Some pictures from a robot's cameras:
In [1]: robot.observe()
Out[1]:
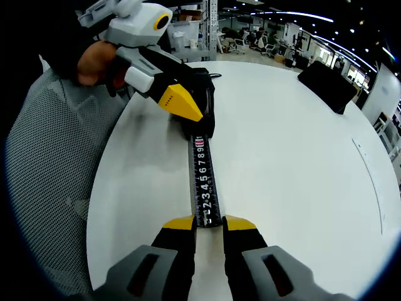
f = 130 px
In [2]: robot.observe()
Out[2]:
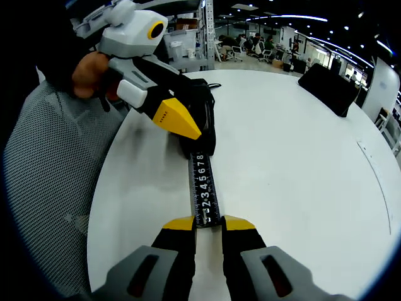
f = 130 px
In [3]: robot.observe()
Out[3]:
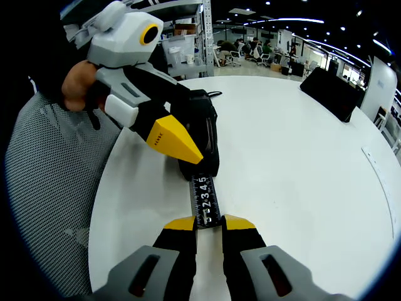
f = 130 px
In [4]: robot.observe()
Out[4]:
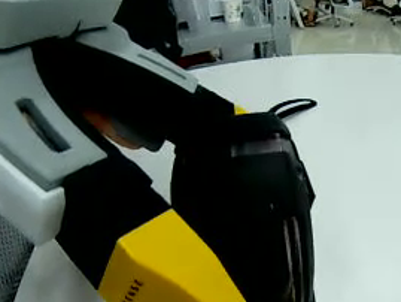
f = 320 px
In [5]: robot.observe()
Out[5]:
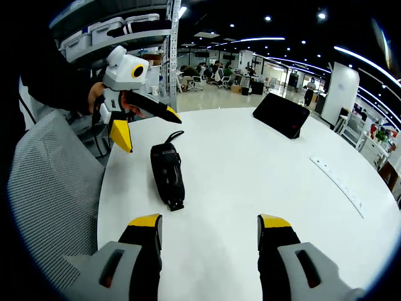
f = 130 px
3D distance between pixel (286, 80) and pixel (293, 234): 252.5 inches.
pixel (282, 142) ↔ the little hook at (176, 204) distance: 15.3 inches.
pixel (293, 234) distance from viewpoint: 2.5 inches.
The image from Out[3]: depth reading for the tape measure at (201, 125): 4.8 inches.
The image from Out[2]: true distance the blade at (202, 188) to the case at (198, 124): 2.7 inches.
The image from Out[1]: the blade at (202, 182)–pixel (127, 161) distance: 4.5 inches.
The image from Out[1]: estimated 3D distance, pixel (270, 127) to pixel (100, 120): 12.6 inches.
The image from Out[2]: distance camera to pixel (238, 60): 139.7 inches.
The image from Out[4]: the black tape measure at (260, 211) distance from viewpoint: 3.3 inches.
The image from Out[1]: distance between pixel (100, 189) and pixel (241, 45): 202.9 inches.
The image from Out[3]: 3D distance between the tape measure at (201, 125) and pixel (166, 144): 1.4 inches.
